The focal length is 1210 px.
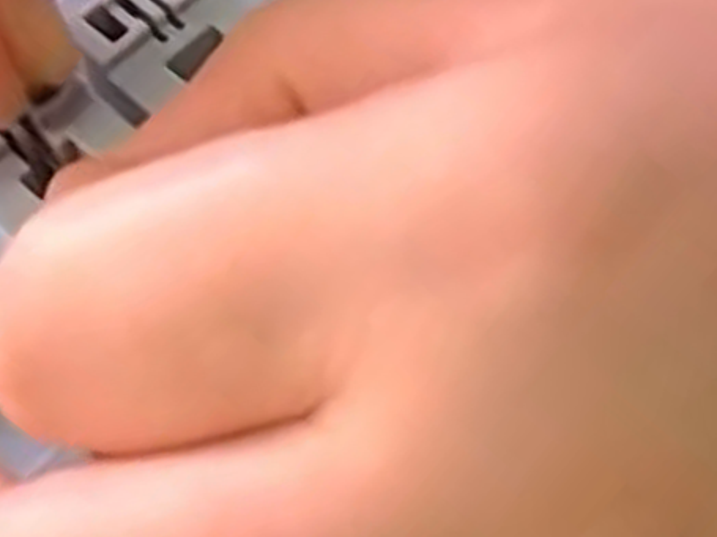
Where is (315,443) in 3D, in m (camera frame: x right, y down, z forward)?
(-0.003, 0.012, 0.085)

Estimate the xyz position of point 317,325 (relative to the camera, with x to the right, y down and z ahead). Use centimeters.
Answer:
(-0.3, 0.4, 8.4)

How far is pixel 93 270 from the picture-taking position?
0.293 feet

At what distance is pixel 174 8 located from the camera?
0.510ft

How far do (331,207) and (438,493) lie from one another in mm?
21

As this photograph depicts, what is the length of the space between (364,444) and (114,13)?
91 millimetres

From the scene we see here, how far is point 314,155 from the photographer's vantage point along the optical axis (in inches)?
3.48

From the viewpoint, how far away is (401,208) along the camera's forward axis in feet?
0.27

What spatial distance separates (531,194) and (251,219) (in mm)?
20

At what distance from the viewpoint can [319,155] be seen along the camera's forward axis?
0.289 ft

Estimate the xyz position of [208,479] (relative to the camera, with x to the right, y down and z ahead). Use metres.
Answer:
(-0.011, 0.015, 0.087)

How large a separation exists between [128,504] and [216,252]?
0.064 feet

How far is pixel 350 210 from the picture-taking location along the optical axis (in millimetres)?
84

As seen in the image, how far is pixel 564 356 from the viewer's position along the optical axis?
0.08 m

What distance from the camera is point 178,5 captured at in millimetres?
155

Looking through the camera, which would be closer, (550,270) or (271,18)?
(550,270)

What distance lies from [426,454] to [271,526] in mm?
12

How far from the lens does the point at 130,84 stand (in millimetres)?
152

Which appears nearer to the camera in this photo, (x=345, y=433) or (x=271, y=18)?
(x=345, y=433)
